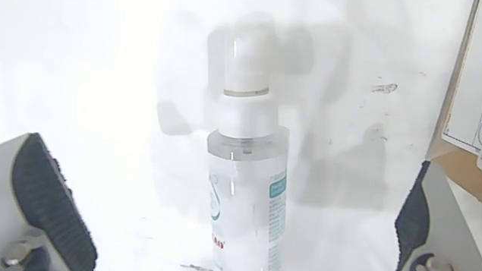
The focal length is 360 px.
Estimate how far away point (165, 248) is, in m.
0.221
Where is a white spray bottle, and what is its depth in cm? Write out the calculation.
Location: (250, 144)
Endpoints: (209, 168), (285, 168)
Size in the image = 285 - 209 = 76 px
Real size: about 3.6 cm
Distance = focal length * real size / size in the image = 360 * 3.6 / 76 = 17.1 cm
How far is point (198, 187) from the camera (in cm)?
20.7
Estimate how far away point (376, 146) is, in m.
0.198
